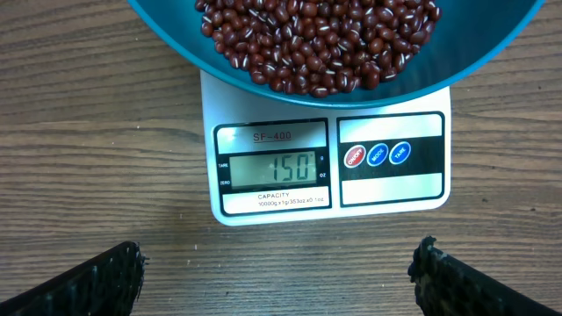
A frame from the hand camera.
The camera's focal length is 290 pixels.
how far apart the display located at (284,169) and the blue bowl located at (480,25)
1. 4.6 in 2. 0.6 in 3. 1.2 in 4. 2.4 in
1
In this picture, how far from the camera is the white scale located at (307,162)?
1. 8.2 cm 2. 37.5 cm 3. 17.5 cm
3
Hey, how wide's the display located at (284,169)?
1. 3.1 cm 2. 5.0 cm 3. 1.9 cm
3
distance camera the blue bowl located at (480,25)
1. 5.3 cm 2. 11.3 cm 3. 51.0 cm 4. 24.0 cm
2
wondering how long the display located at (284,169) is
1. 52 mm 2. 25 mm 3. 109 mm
1
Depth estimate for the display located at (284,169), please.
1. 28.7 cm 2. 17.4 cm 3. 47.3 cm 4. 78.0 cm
2
